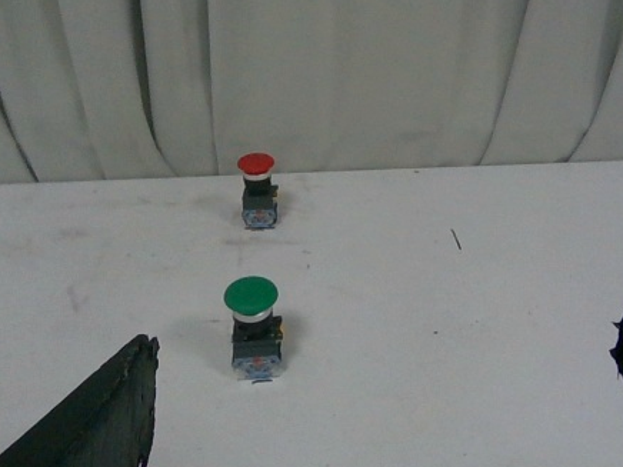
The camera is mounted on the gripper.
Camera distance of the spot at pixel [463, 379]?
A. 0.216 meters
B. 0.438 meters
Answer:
B
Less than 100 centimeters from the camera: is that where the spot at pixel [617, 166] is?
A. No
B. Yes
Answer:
B
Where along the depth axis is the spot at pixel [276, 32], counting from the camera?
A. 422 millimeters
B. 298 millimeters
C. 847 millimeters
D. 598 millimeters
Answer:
D
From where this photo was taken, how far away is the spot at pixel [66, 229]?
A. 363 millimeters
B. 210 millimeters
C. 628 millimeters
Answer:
C
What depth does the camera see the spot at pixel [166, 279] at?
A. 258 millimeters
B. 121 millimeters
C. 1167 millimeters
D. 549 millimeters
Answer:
D
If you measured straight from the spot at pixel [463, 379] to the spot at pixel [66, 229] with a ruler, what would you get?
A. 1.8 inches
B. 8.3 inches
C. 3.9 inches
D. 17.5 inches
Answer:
D
